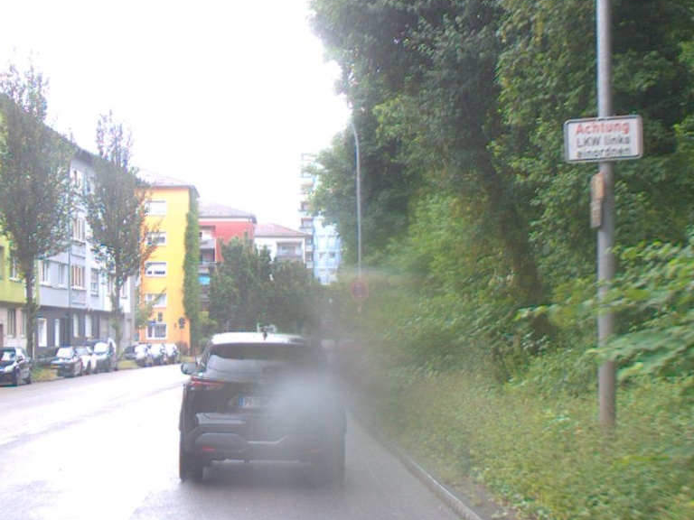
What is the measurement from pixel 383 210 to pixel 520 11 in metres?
36.4

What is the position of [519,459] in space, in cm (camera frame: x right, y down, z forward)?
(151, 167, 1276)

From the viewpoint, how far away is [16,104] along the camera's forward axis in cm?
6290

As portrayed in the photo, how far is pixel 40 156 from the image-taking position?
6263 centimetres

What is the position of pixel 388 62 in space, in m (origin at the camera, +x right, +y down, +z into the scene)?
(0.72, -3.30, 25.83)

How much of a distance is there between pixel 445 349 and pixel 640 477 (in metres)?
15.7

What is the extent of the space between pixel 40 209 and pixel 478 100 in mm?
41141

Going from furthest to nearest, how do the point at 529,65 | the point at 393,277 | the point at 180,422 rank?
the point at 393,277, the point at 529,65, the point at 180,422

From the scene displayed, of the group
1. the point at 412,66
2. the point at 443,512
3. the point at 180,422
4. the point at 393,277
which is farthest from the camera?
the point at 393,277

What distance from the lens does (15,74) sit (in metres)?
62.5

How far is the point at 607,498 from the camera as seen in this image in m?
9.89

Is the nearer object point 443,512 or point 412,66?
point 443,512

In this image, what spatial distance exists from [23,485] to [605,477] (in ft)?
24.0

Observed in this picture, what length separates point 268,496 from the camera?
14.6 m

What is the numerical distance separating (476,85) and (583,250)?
17.5ft

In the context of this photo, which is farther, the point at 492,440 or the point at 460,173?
the point at 460,173

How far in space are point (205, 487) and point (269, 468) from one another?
1017 millimetres

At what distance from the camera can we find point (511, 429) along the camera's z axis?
1335 cm

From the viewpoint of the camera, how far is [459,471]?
50.2 feet

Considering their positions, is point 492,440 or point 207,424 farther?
point 207,424

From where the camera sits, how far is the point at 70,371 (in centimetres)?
6755

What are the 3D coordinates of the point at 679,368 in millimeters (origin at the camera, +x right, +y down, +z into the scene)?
(1916, 599, 8467)

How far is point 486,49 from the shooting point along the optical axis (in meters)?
23.8
